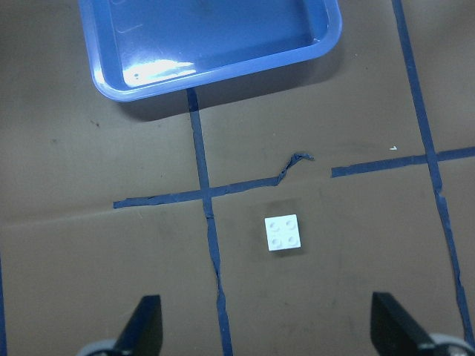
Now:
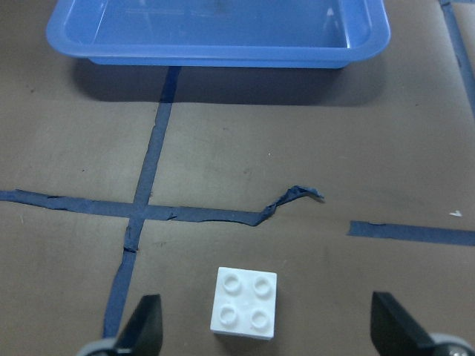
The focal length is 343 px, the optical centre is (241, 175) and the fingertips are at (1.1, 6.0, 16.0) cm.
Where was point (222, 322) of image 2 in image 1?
[274, 246]
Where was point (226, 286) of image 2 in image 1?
[271, 228]
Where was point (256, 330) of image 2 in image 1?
[291, 245]
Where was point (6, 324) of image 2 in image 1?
[160, 272]
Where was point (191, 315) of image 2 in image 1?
[255, 243]
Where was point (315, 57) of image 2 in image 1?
[291, 58]
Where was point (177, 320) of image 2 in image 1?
[248, 248]
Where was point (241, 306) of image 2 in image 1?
[281, 236]
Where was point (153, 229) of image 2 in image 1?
[218, 202]
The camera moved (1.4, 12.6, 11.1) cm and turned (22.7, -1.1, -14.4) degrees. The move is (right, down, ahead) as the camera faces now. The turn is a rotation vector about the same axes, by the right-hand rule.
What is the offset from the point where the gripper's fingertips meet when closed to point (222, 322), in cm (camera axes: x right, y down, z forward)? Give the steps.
Match in image 1: (274, 246)
Lens distortion: small
Corrected for the turn = (274, 246) rotated by (-22.7, 1.1, 14.4) degrees = (246, 417)
Disparity in y = 417 - 322 = 95 px
Pixels from centre = 417 - 175 = 242 px
Depth = (focal length × move down - pixels from centre × move ahead) / disparity = (343 × 12.6 - 242 × 11.1) / 95 = (4321.8 - 2686.2) / 95 = 1635.6 / 95 = 17.2 cm
Right of the camera = (x - centre x) × depth / focal length = (222 - 241) × 17.2 / 343 = -1.0 cm
Down from the camera = (y - centre y) × depth / focal length = (322 - 175) × 17.2 / 343 = 7.4 cm
From the fingertips = (right, down, depth) - fingertips = (-1.0, 7.4, 17.2) - (1.1, 6.0, 16.0) = (-2.1, 1.4, 1.2) cm
Would the fingertips close on that exact spot? maybe
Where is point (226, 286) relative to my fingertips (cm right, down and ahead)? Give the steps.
Match in image 1: (271, 228)
Lens distortion: small
Corrected for the turn = (271, 228) rotated by (-22.7, 1.1, 14.4) degrees = (248, 392)
Disparity in y = 392 - 286 = 106 px
Pixels from centre = 392 - 175 = 217 px
Depth = (focal length × move down - pixels from centre × move ahead) / disparity = (343 × 12.6 - 217 × 11.1) / 106 = (4321.8 - 2408.7) / 106 = 1913.1 / 106 = 18.0 cm
Right of the camera = (x - centre x) × depth / focal length = (226 - 241) × 18.0 / 343 = -0.8 cm
Down from the camera = (y - centre y) × depth / focal length = (286 - 175) × 18.0 / 343 = 5.8 cm
From the fingertips = (right, down, depth) - fingertips = (-0.8, 5.8, 18.0) - (1.1, 6.0, 16.0) = (-1.9, -0.2, 2.0) cm
Would the fingertips close on that exact spot? no
